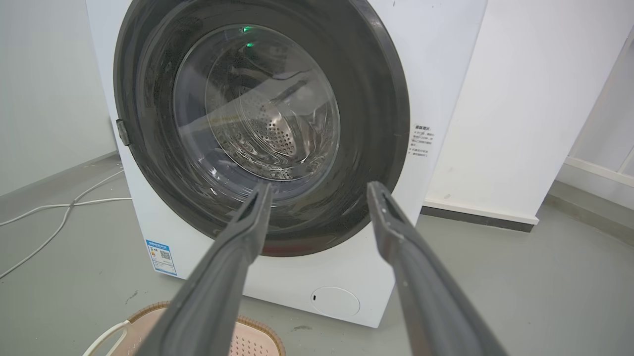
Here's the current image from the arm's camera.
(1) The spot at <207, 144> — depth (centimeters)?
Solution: 48.3 centimeters
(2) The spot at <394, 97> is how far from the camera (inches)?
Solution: 12.1 inches
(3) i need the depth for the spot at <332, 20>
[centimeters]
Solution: 29.6 centimeters
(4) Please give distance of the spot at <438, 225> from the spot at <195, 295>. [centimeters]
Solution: 111.9 centimeters
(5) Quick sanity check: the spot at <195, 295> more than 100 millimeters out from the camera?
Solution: no
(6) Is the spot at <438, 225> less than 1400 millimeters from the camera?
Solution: yes
